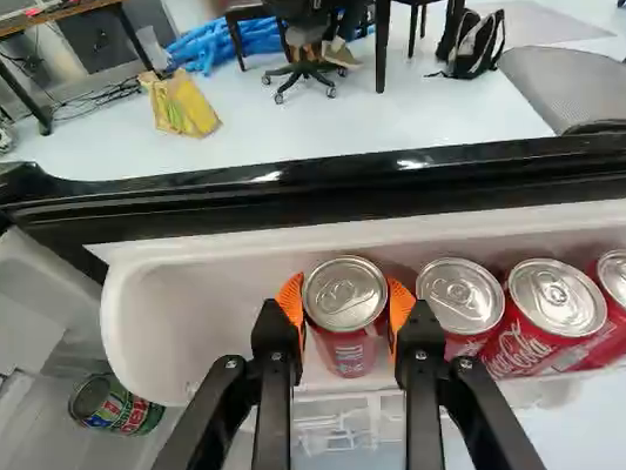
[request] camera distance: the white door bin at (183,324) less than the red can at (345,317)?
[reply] no
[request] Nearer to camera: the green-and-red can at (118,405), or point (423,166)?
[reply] point (423,166)
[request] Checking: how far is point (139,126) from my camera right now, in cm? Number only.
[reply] 216.0
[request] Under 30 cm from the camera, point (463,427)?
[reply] yes
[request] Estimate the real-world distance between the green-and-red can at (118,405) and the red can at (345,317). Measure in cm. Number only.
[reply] 38.5
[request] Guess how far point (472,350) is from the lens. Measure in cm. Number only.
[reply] 16.7
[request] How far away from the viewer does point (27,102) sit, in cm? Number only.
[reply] 228.5
